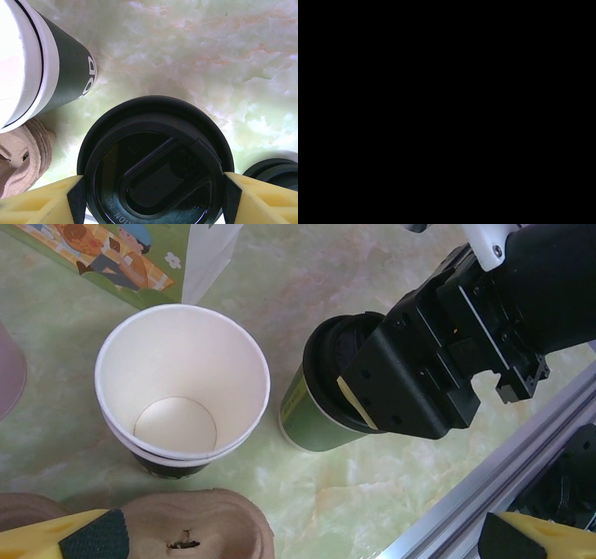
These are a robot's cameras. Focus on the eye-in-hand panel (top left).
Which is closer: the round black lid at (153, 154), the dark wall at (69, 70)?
That would be the round black lid.
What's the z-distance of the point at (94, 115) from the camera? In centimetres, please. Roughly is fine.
Depth: 22cm.
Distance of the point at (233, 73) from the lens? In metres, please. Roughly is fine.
The depth is 0.19m.
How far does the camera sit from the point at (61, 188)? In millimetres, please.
77mm from the camera.
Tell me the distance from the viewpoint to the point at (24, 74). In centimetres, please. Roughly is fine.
8cm, roughly.
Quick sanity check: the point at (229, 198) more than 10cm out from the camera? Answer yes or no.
no
